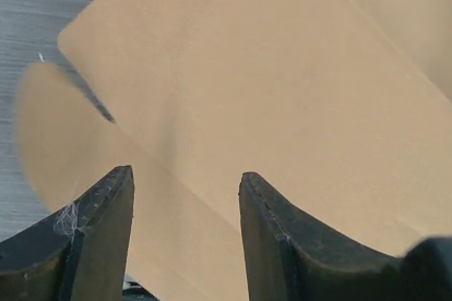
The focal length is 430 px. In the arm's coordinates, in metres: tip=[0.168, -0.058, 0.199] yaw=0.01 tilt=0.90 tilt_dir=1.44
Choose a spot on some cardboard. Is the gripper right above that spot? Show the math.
Cardboard: pixel (233, 62)
Where the gripper would land: (142, 147)
Error right in the image ≈ 0.066 m
Error up in the image ≈ 0.064 m
Image right, in the arm's axes = (cos(yaw), sin(yaw)) = (cos(0.01), sin(0.01)) = (1.000, 0.010)
Image up, in the arm's axes = (-sin(yaw), cos(yaw)) = (-0.010, 1.000)
Move = error right × image right + error up × image up = 0.066 × (1.000, 0.010) + 0.064 × (-0.010, 1.000) = (0.065, 0.065) m
Target = tip + move = (0.168, -0.058) + (0.065, 0.065) = (0.233, 0.007) m
Distance to move = √(0.065² + 0.065²) = 0.092 m
Lined up (within 0.02 m)? 0.092 ≥ 0.02, so no
